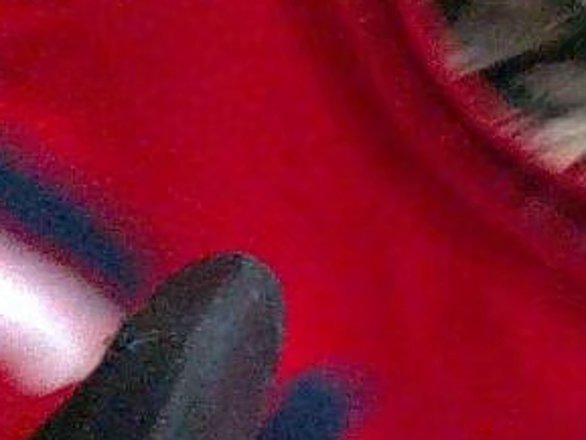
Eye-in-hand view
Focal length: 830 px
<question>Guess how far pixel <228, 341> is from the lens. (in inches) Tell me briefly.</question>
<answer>The depth of pixel <228, 341> is 3 in.</answer>
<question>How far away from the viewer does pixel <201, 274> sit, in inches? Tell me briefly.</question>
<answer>Pixel <201, 274> has a depth from the camera of 4 in.</answer>
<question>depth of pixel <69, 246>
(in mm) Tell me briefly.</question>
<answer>Relative to the camera, pixel <69, 246> sits at a depth of 225 mm.</answer>
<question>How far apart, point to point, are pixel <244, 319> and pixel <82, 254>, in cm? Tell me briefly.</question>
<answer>The vector from pixel <244, 319> to pixel <82, 254> has a length of 14 cm.</answer>
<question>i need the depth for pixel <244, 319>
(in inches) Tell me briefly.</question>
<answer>The distance from the camera to pixel <244, 319> is 3 in.</answer>
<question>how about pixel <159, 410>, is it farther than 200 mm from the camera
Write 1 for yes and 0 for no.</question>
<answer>0</answer>
